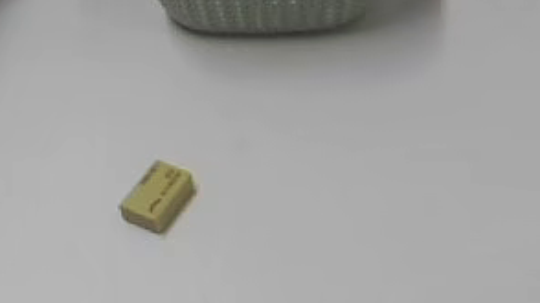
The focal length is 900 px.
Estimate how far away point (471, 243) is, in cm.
40.0
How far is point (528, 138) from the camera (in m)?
0.438
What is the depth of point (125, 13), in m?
0.507
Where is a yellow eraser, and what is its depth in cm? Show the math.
Position in the image: (166, 188)
Opposite edges: (138, 224), (180, 169)
Size in pixels = sqrt((180 - 138)**2 + (224 - 169)**2) = 69 px
True size ~ 3.3 cm
Distance = focal length * true size / size in pixels = 900 * 3.3 / 69 = 43.0 cm
